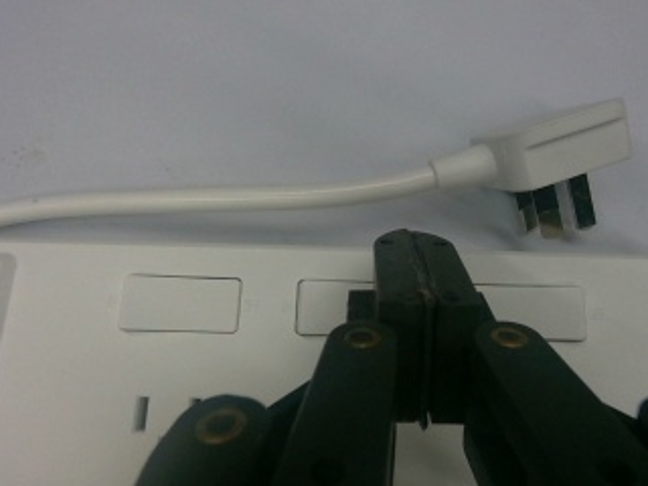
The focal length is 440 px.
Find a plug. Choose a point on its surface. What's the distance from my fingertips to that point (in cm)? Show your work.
Where the fingertips would meet: pixel (404, 268), depth: about 11.2 cm
Plug: pixel (559, 146), depth: about 11.3 cm
Ahead = object depth - fingertip depth = 11.3 - 11.2 = 0.1 cm
Right of the fingertips: about 4.0 cm
Down from the fingertips: about -3.1 cm
Straight-line distance = sqrt(ahead^2 + right^2 + down^2) = sqrt(0.1^2 + 4.0^2 + (-3.1)^2) = 5.1 cm
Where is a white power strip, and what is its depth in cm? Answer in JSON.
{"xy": [142, 329], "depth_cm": 10.9}
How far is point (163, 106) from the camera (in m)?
0.15
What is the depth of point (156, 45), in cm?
15.6
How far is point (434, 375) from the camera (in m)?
0.08
